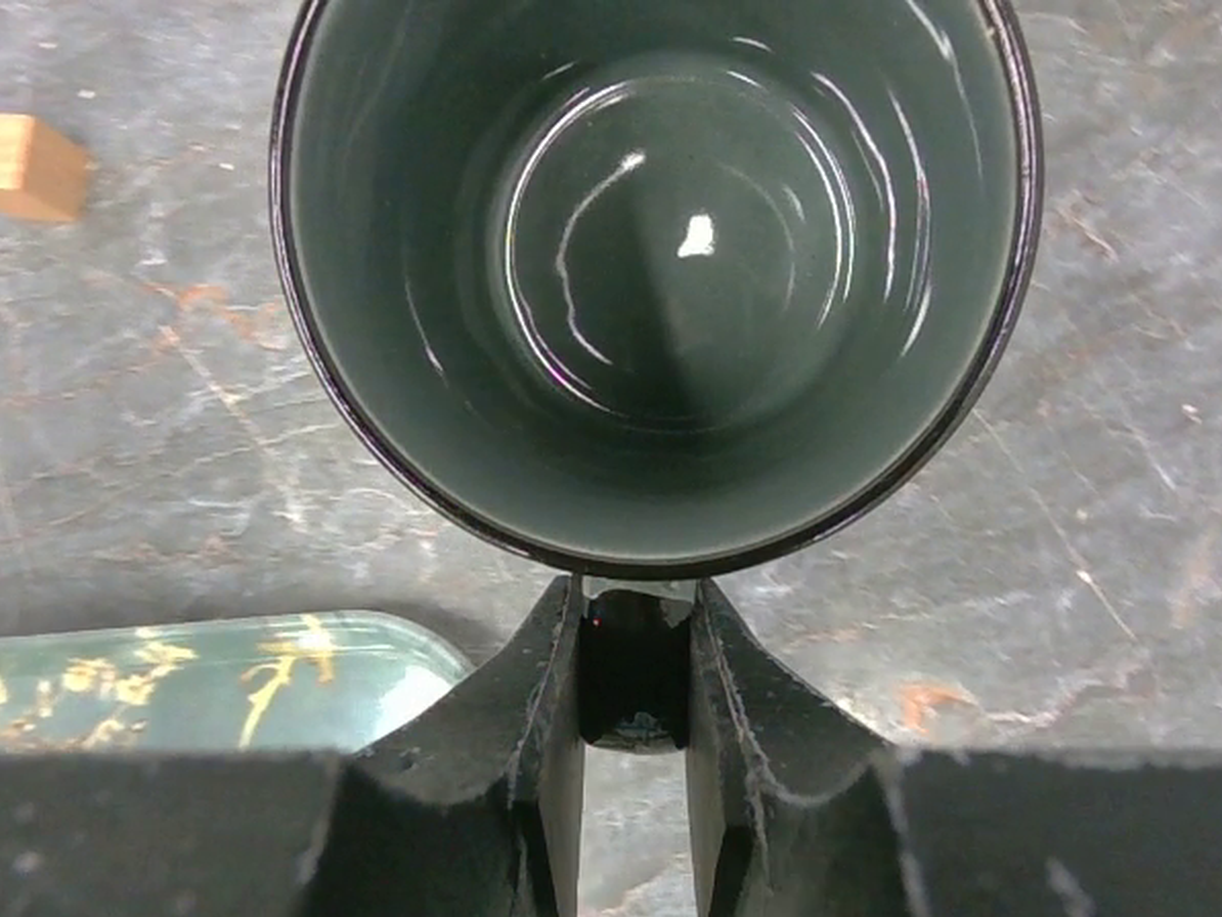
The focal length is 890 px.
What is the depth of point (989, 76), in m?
0.104
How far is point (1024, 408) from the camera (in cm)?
24.5
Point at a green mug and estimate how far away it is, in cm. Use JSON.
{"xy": [653, 220], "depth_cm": 13.9}
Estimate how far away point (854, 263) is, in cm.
13.1
